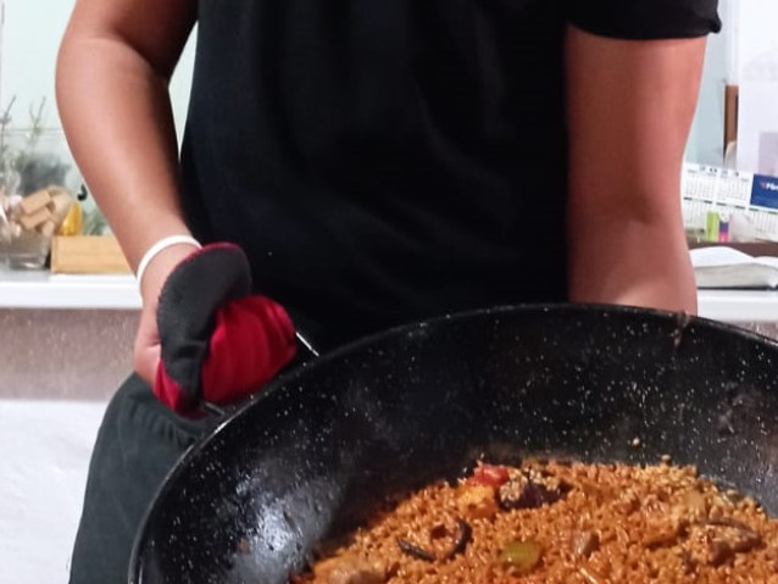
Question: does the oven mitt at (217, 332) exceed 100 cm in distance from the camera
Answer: Yes

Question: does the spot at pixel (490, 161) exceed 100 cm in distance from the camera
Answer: Yes

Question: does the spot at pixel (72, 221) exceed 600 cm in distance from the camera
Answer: No

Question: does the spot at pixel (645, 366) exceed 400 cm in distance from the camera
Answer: No

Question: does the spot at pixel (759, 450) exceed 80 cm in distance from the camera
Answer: Yes

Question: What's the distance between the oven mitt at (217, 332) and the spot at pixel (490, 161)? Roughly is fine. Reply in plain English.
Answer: The actual distance between the oven mitt at (217, 332) and the spot at pixel (490, 161) is close to 0.37 m.

